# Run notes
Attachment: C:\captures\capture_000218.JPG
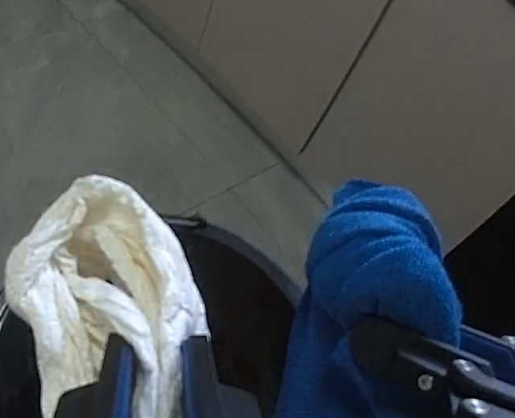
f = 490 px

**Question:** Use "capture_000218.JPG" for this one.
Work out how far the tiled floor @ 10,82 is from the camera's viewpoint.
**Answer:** 123 centimetres

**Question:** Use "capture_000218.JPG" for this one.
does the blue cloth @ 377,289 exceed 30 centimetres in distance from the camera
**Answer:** No

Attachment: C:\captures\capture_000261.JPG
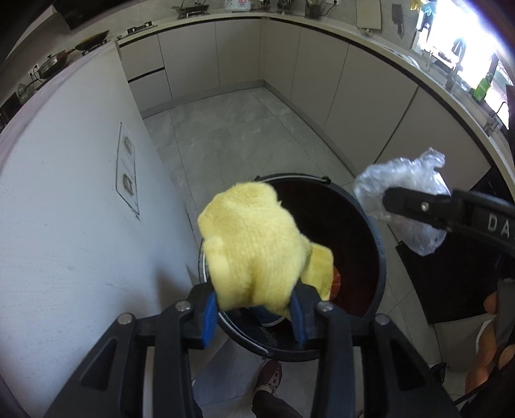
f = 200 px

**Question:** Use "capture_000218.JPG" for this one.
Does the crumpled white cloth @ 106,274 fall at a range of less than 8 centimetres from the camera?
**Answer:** No

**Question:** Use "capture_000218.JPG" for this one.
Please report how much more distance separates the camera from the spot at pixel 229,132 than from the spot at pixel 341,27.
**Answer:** 38 centimetres

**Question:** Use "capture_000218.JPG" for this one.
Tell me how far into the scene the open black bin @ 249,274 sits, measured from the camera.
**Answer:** 37 centimetres

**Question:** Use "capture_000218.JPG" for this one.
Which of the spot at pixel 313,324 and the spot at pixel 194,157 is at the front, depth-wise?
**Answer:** The spot at pixel 313,324

